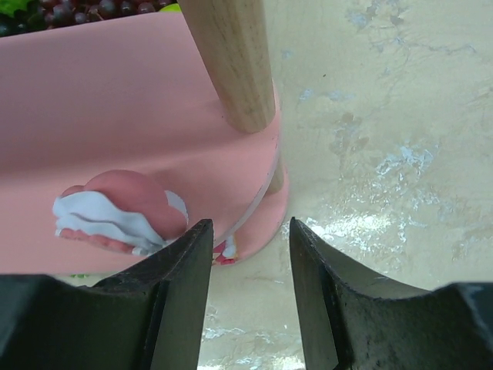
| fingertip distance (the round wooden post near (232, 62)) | 7.5 centimeters |
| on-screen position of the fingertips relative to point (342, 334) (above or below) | above |
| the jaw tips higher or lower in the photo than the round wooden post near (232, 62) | lower |
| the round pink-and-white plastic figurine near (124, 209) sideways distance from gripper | 4.9 centimeters to the left |
